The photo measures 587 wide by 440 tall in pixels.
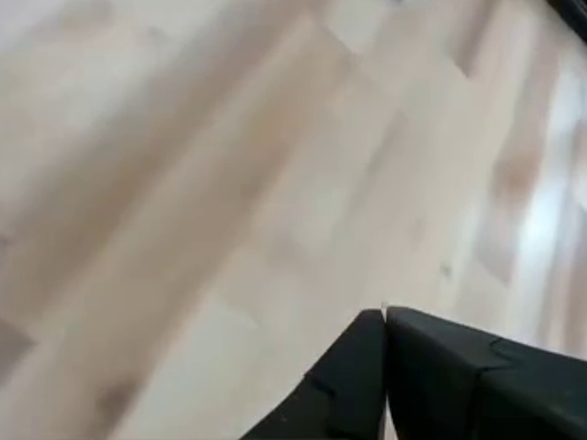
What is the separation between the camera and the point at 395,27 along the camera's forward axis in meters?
0.42

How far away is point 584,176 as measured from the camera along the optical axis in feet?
1.70

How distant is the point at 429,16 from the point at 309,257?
0.27 m

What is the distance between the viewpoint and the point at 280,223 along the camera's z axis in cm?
29.5

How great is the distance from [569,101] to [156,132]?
457mm

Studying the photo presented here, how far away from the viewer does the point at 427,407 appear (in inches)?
2.93

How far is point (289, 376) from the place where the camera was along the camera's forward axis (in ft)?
0.88

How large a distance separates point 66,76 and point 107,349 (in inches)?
4.94

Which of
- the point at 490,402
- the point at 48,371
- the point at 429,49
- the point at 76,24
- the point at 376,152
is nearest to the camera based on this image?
the point at 490,402

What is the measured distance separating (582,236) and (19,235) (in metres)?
0.45

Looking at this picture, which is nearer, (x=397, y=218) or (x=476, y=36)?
(x=397, y=218)

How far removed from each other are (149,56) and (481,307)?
259 mm

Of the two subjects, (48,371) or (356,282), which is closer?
(48,371)

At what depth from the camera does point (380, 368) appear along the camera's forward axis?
0.07m

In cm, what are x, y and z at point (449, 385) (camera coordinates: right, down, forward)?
(2.1, 2.2, 7.0)

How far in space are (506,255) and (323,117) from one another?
179 millimetres

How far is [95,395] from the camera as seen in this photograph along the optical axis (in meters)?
0.22

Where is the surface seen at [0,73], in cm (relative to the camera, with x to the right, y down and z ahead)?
(-12.4, -6.2, 24.3)

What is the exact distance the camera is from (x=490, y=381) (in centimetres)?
6.2

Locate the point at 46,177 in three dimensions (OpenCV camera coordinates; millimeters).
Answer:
(-103, -17, 238)

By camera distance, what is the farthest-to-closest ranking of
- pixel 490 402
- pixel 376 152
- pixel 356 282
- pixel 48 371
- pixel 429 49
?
pixel 429 49
pixel 376 152
pixel 356 282
pixel 48 371
pixel 490 402

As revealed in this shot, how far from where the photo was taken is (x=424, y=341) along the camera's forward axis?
82 millimetres
